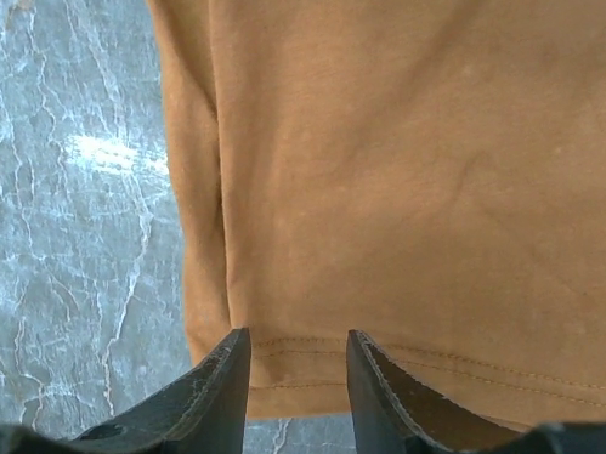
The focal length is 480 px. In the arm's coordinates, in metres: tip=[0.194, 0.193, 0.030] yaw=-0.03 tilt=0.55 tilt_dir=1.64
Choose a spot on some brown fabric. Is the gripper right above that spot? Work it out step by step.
Brown fabric: pixel (447, 172)
Spot straight below the gripper: (300, 324)
Offset right in the picture ≈ 0.045 m
Offset up in the picture ≈ 0.051 m
Picture right, in the arm's axes = (cos(yaw), sin(yaw)) = (cos(-0.03), sin(-0.03)) = (1.000, -0.030)
Picture up, in the arm's axes = (-sin(yaw), cos(yaw)) = (0.030, 1.000)
Move = offset right × picture right + offset up × picture up = 0.045 × (1.000, -0.030) + 0.051 × (0.030, 1.000) = (0.047, 0.050) m
Target = tip + move = (0.194, 0.193) + (0.047, 0.050) = (0.241, 0.243) m
Distance to move = √(0.047² + 0.050²) = 0.069 m
Lined up (within 0.02 m)? 0.069 ≥ 0.02, so no
